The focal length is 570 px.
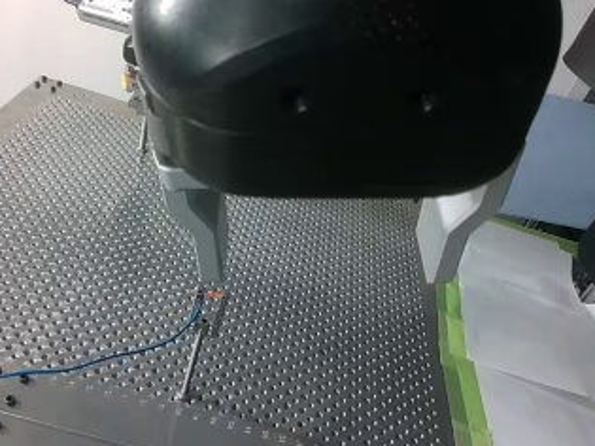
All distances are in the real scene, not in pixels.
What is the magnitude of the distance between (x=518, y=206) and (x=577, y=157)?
0.867ft

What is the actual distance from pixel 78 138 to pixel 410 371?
2.206 feet

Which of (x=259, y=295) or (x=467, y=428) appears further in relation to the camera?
(x=259, y=295)

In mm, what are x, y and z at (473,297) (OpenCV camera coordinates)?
(293, 125, 964)

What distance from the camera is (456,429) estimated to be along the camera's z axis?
2.368ft

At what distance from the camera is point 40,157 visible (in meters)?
0.92

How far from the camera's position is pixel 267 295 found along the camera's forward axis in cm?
81.6

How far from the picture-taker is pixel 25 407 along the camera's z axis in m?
0.58

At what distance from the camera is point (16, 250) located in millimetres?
747

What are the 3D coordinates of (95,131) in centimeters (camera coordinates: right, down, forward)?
(-36.2, -16.4, 102.8)

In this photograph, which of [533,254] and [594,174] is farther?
[594,174]

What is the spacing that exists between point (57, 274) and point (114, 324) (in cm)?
10.9

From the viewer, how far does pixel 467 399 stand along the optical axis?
2.518ft

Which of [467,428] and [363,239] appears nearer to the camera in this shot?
[467,428]

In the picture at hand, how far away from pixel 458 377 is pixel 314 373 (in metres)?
0.21

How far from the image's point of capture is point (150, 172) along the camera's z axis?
976 millimetres

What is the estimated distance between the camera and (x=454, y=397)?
765mm
